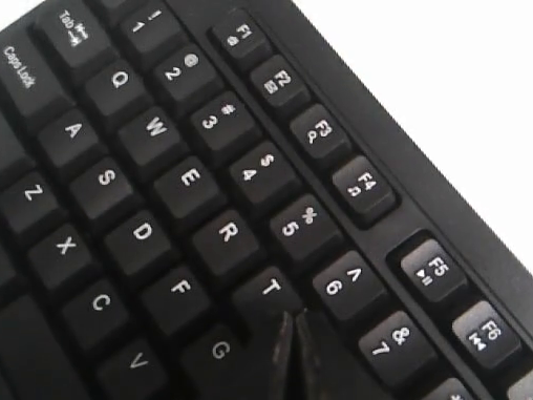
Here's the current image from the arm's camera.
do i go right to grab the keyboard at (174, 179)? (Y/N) N
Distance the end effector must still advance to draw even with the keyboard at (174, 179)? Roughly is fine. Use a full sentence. The along-axis distance from the fingertips to the keyboard at (174, 179) works out to 4 cm.
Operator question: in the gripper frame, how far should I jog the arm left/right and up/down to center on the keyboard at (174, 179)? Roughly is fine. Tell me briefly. Move 3 cm to the left and 4 cm up.
